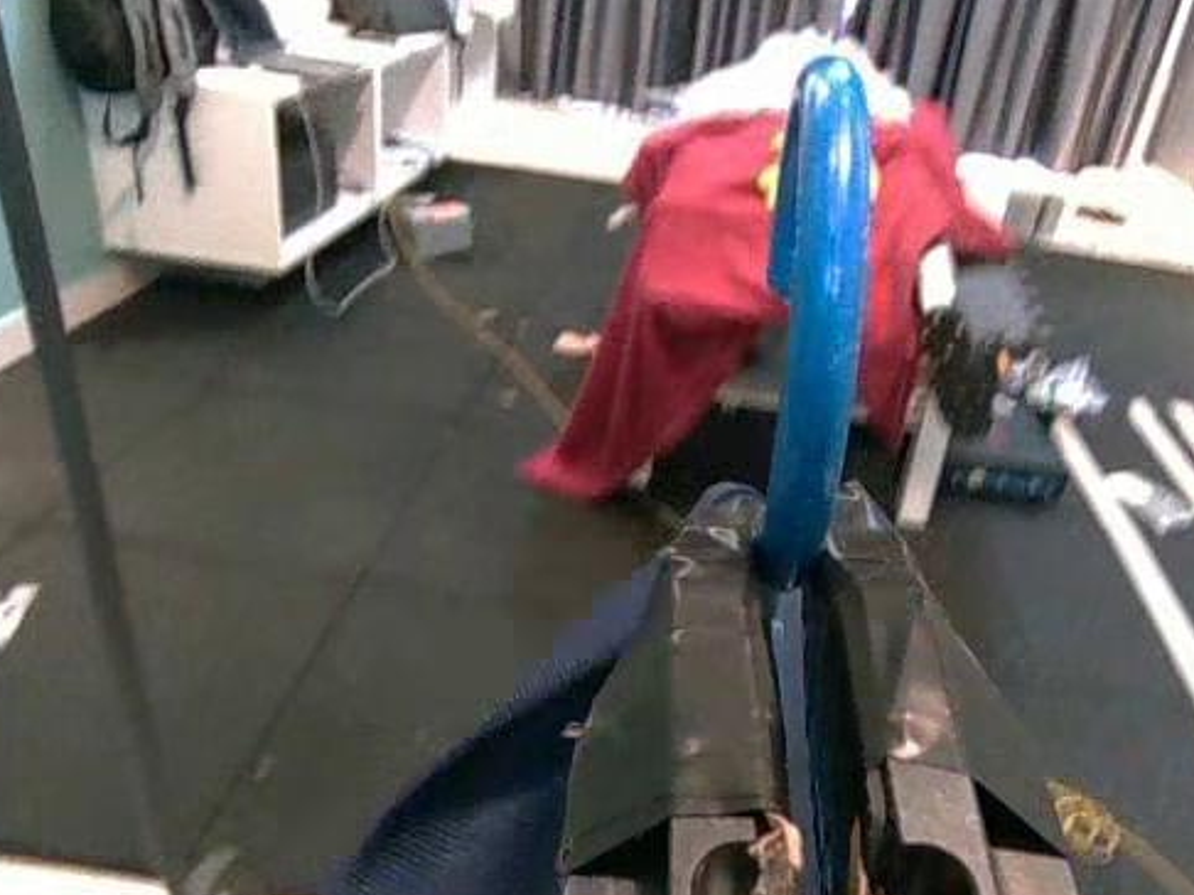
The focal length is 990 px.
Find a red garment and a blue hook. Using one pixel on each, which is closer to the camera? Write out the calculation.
Red garment: at (696, 301), depth ≈ 127.8 cm
Blue hook: at (826, 163), depth ≈ 7.9 cm
Compare the depths: 7.9 < 127.8
Closer: blue hook
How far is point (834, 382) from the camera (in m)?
0.078
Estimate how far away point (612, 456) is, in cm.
146.4
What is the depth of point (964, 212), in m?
1.460
